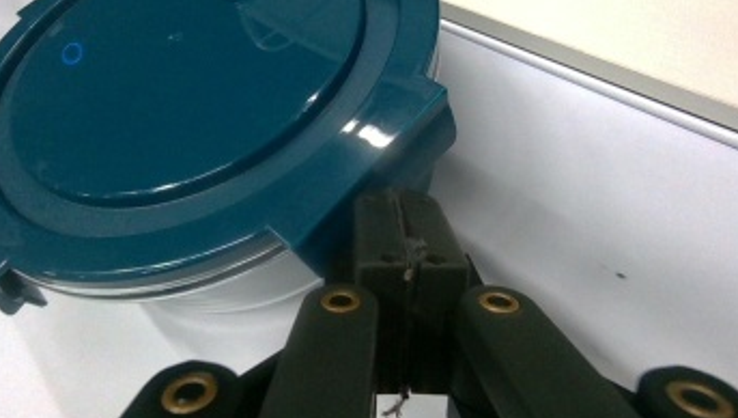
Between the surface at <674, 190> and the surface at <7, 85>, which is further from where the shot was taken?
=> Looks like the surface at <674, 190>.
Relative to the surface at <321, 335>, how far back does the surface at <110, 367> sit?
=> Roughly 3.7 inches farther from the camera.
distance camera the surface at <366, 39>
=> 4.0 inches or so.
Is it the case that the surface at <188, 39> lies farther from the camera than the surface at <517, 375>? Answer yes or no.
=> yes
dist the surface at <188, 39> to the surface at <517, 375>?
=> It comes to 4.8 inches.
